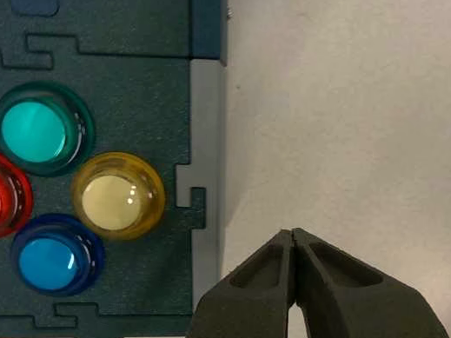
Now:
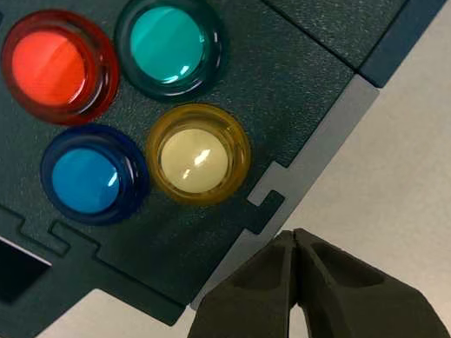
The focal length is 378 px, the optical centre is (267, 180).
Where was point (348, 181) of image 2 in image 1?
[233, 203]
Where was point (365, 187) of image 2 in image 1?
[250, 206]
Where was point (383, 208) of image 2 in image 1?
[273, 223]
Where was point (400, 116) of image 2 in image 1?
[267, 136]
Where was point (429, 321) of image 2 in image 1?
on the gripper
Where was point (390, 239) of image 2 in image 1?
hidden
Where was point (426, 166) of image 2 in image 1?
[304, 177]
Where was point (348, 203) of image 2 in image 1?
[238, 224]
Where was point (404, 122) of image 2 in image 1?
[272, 140]
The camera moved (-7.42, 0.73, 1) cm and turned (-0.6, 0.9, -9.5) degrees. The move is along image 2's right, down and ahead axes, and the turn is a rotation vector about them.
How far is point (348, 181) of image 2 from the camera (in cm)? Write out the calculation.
Same point in image 1: (233, 203)
Lens distortion: small
With the camera's turn undone = (233, 203) rotated by (0.6, -0.9, 9.5) degrees = (224, 193)
Disparity in x = 224 - 348 = -124 px
Pixels from centre = 224 - 267 = -43 px
Depth = (focal length * move right - pixels from centre * move ahead) / disparity = (378 * (-7.42) - (-43) * 1) / (-124) = (-2804.76 - (-43)) / (-124) = -2761.76 / (-124) = 22.3 cm
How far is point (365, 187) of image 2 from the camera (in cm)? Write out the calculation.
Same point in image 1: (250, 206)
Lens distortion: small
With the camera's turn undone = (250, 206) rotated by (0.6, -0.9, 9.5) degrees = (240, 198)
Disparity in x = 240 - 365 = -125 px
Pixels from centre = 240 - 267 = -27 px
Depth = (focal length * move right - pixels from centre * move ahead) / disparity = (378 * (-7.42) - (-27) * 1) / (-125) = (-2804.76 - (-27)) / (-125) = -2777.76 / (-125) = 22.2 cm
